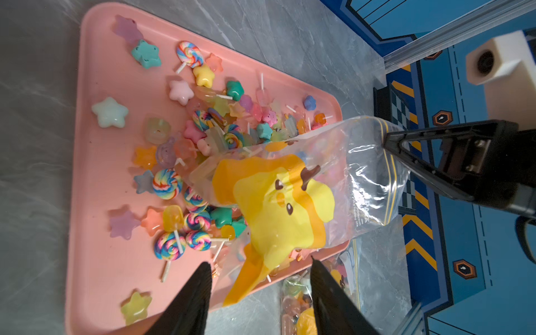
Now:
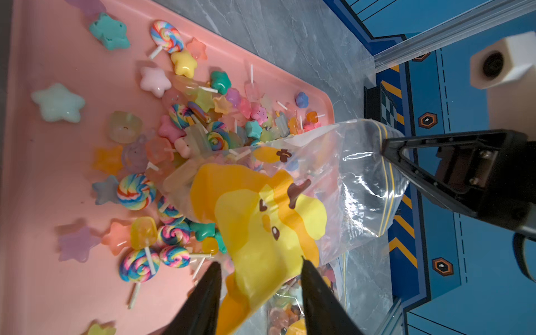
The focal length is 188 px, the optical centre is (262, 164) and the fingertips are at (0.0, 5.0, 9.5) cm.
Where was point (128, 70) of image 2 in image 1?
[160, 84]
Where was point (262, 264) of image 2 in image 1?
[275, 233]
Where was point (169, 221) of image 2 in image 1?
[194, 209]
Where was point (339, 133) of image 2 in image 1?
[344, 129]
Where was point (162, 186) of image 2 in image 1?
[188, 179]
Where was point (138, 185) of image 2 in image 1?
[168, 178]
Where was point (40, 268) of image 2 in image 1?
[97, 242]
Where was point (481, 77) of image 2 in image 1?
[476, 73]
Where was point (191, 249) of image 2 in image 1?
[212, 235]
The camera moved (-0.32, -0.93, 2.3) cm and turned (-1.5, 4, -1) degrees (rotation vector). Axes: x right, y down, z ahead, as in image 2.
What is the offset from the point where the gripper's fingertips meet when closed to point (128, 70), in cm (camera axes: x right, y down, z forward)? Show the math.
In image 1: (160, 84)
Lens distortion: small
Corrected for the turn = (160, 84) rotated by (1.5, -4, 1) degrees = (142, 73)
Shift in x = 142 − 128 = 14 px
Pixels from centre = 142 − 262 = -120 px
Depth = (focal length × move right − pixels from centre × move ahead) / shift = (188 × (-0.32) − (-120) × 2.3) / 14 = (-60.16 − (-276)) / 14 = 215.84 / 14 = 15.4 cm
Right of the camera ≈ -11.0 cm
Down from the camera ≈ -7.2 cm
Offset = (right, down, depth) − fingertips = (-11.0, -7.2, 15.4) − (0.0, 5.0, 9.5) = (-11.0, -12.2, 5.9) cm
Between the fingers? no
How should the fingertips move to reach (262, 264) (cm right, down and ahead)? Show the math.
In image 1: (275, 233)
Lens distortion: small
Corrected for the turn = (275, 233) rotated by (1.5, -4, 1) degrees = (261, 227)
Shift in y = 227 − 264 = -37 px
Pixels from centre = 227 − 164 = 63 px
Depth = (focal length × move down − pixels from centre × move ahead) / shift = (188 × (-0.93) − 63 × 2.3) / (-37) = (-174.84 − 144.9) / (-37) = -319.74 / (-37) = 8.6 cm
Right of the camera ≈ 0.0 cm
Down from the camera ≈ 4.3 cm
Offset = (right, down, depth) − fingertips = (0.0, 4.3, 8.6) − (0.0, 5.0, 9.5) = (0.0, -0.7, -0.9) cm
Between the fingers? maybe
